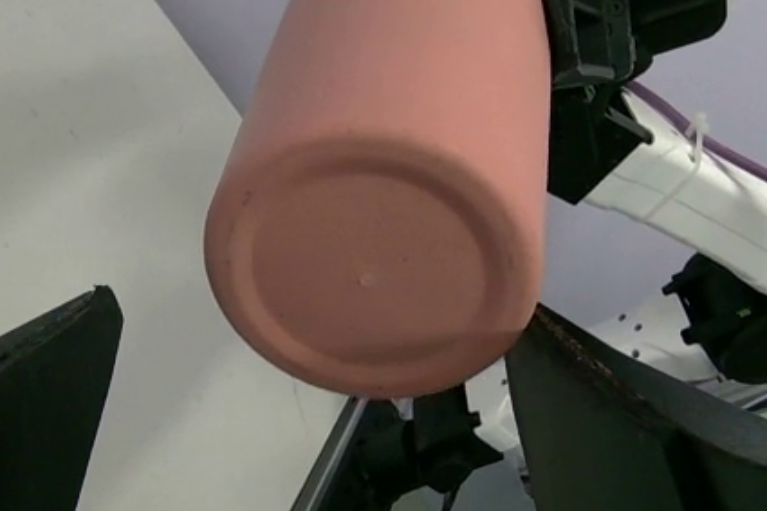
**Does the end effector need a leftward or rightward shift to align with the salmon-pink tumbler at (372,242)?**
right

